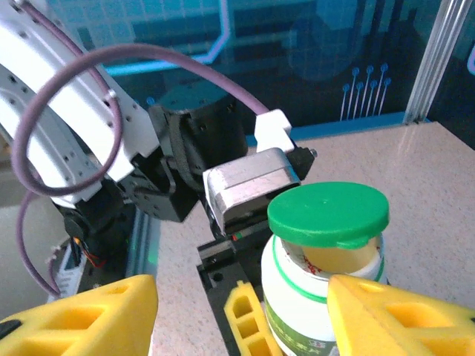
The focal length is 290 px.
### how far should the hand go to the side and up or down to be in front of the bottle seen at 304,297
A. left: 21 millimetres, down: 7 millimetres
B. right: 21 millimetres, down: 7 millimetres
B

